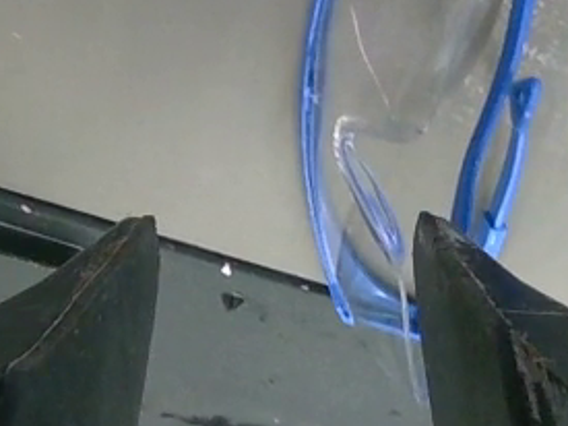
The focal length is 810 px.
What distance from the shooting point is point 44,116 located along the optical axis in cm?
19.8

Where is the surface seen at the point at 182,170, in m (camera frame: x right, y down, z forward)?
(-0.026, -0.011, 0.207)

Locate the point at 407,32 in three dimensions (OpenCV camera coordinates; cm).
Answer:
(2.8, -4.2, 18.3)

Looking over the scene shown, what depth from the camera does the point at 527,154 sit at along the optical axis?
7.97 inches

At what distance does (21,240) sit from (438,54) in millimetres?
121

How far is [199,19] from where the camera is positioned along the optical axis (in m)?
0.18

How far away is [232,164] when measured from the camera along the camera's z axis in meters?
0.21

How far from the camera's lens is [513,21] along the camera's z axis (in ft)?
0.57

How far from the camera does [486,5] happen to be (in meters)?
0.18

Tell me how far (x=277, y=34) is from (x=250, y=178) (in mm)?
41

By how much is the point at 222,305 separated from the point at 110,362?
0.12 meters

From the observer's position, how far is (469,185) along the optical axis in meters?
0.21

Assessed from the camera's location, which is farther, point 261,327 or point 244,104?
point 261,327

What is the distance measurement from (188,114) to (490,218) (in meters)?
0.08

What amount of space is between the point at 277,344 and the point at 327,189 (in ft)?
0.18

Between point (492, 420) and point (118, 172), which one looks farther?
point (118, 172)

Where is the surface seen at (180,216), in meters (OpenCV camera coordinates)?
(-0.028, 0.000, 0.216)

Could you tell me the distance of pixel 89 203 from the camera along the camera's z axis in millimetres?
214

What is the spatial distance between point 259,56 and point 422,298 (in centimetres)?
7.7

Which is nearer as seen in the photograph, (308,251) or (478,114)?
(478,114)

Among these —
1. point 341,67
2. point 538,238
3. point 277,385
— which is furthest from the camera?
point 277,385

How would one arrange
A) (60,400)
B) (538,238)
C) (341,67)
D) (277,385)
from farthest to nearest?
1. (277,385)
2. (538,238)
3. (341,67)
4. (60,400)

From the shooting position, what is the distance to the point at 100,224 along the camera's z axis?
0.22 metres
